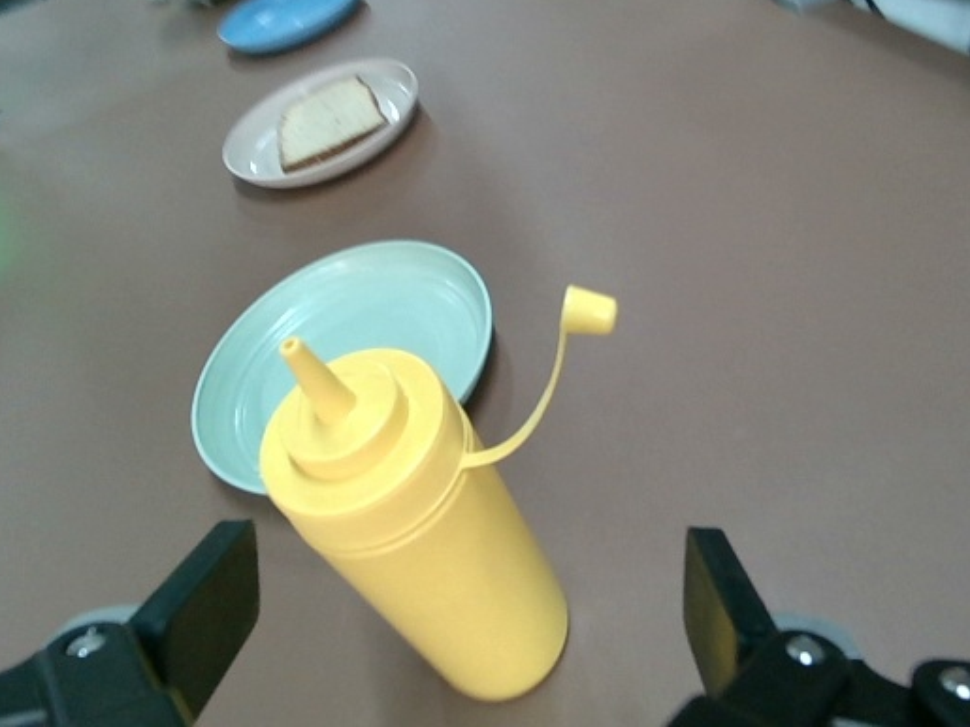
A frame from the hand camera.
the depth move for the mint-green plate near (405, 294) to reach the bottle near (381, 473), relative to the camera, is closer
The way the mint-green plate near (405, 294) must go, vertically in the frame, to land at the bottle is down.
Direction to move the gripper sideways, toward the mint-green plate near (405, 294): left.
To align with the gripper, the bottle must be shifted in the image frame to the right.
